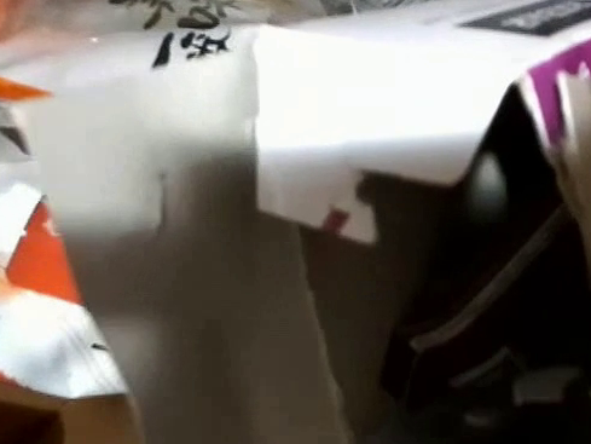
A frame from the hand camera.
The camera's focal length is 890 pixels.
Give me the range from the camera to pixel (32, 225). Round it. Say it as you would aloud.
forty-two centimetres

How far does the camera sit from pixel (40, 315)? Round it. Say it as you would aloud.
forty-eight centimetres

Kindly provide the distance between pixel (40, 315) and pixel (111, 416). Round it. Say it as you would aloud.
seventeen centimetres

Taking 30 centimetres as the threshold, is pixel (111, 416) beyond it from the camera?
yes

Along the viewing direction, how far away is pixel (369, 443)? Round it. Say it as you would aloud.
eleven centimetres

